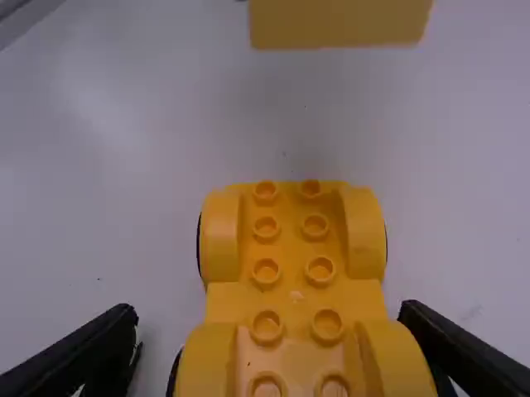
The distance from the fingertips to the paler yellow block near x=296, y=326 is 11mm.
